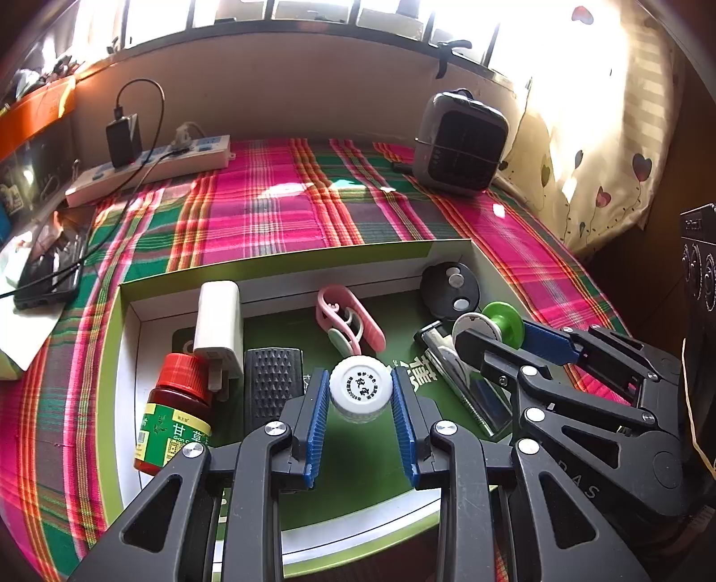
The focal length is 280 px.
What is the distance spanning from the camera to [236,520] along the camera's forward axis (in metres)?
0.043

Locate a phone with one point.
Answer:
(49, 264)

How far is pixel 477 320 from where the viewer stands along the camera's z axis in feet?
0.441

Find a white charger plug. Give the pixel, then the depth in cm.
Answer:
[219,323], 11.4 cm

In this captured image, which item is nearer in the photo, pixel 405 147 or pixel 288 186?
pixel 288 186

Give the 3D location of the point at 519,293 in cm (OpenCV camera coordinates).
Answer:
(15.2, -1.1, 22.6)

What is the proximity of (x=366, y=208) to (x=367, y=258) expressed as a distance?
0.384 feet

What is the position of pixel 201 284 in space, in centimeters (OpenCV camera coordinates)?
(-8.7, -1.1, 13.6)

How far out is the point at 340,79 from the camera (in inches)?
13.76

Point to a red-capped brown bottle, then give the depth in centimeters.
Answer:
(177, 417), 8.5 centimeters

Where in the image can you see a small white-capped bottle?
[360, 391]

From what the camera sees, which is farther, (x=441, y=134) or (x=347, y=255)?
(x=441, y=134)

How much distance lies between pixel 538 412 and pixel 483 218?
0.296 metres

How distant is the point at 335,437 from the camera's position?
12.3cm

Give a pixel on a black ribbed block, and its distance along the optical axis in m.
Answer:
(271, 381), 0.113 m

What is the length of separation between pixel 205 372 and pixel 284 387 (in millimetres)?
37

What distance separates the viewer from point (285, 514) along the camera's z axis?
3.66 inches

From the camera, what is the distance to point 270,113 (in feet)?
1.204

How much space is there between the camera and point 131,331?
0.121 metres

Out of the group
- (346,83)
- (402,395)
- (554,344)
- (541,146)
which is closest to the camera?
(402,395)

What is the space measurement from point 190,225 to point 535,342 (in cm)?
27.2

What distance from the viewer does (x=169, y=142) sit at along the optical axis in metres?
0.336

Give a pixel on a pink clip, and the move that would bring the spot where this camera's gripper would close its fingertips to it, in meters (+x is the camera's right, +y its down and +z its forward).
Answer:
(349, 323), offset (-0.004, -0.025, 0.020)
